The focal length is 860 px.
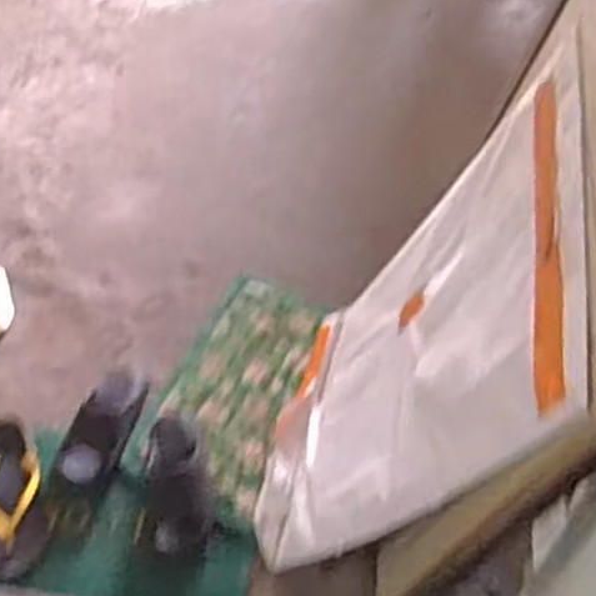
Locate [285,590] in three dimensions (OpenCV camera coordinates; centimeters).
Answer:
(-2.1, 48.2, 141.0)

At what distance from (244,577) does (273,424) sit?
0.941 ft

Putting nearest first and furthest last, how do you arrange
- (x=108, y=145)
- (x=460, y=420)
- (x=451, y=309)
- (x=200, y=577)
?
(x=460, y=420) < (x=451, y=309) < (x=200, y=577) < (x=108, y=145)

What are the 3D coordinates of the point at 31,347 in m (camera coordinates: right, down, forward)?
(-0.551, 0.103, 1.745)

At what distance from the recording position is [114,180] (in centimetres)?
206.6

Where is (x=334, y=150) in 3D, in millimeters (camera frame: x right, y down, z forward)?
(80, -332, 1963)

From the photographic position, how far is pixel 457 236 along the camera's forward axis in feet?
4.197

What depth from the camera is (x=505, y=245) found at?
3.609 feet

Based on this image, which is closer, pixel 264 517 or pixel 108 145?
pixel 264 517

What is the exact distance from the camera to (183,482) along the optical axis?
145.8 centimetres

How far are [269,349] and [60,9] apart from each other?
53.06 inches

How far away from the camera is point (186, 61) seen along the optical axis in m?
2.286

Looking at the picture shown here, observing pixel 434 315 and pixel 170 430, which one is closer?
pixel 434 315

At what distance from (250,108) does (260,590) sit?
1178 mm

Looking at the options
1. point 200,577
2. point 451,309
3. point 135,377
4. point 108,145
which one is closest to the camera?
point 451,309

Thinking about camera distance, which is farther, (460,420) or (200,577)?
(200,577)

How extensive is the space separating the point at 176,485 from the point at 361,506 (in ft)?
1.207

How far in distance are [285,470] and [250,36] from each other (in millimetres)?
1308

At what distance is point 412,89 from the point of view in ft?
7.141

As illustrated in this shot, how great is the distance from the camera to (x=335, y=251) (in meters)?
1.905

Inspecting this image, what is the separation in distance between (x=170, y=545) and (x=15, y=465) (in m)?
0.330

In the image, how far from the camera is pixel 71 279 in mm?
1849

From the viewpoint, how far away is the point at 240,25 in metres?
2.365
